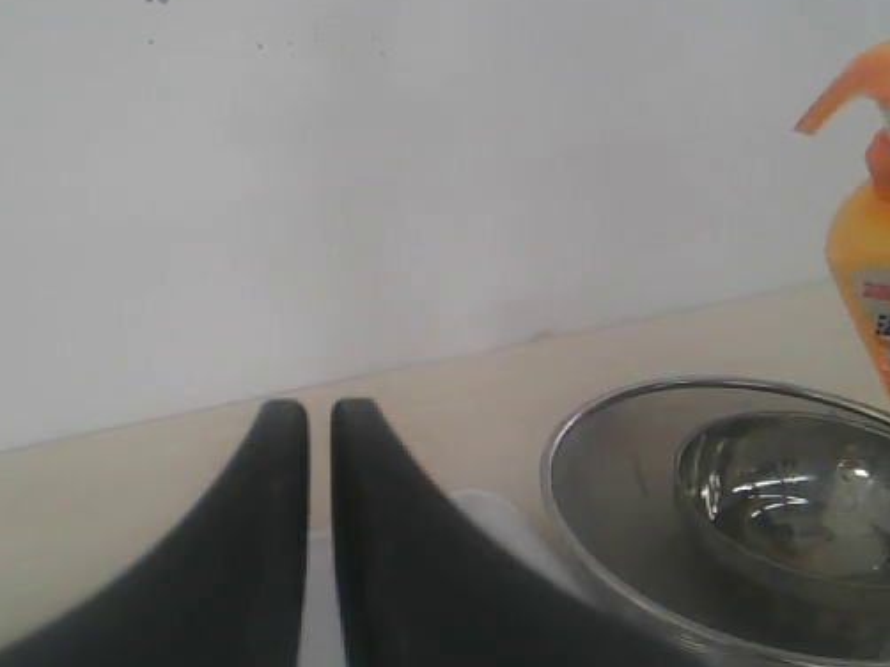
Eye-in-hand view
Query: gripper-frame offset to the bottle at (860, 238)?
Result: right by 25.4 centimetres, down by 6.5 centimetres and forward by 29.5 centimetres
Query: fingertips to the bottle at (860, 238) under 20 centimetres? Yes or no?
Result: no
